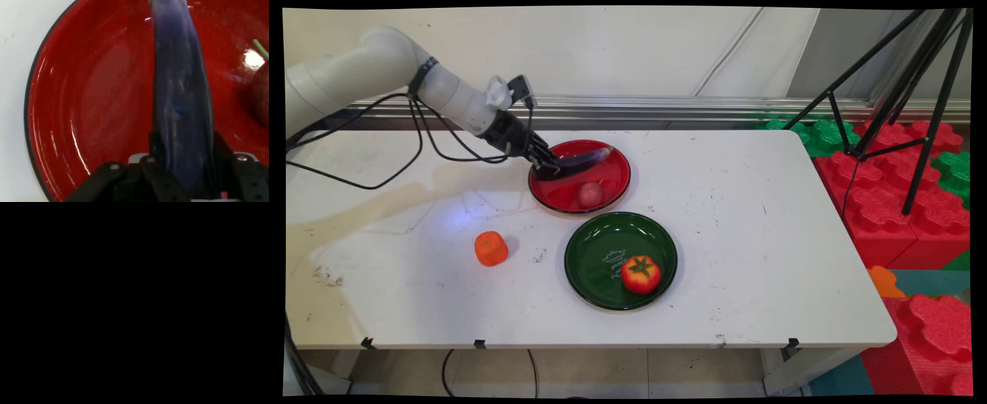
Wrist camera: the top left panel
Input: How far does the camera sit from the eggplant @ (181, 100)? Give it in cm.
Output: 16.7 cm
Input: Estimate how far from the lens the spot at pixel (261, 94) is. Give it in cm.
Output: 22.6 cm
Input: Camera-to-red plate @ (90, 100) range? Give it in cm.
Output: 26.4 cm
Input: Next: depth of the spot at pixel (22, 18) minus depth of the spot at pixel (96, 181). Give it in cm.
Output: 16.8 cm
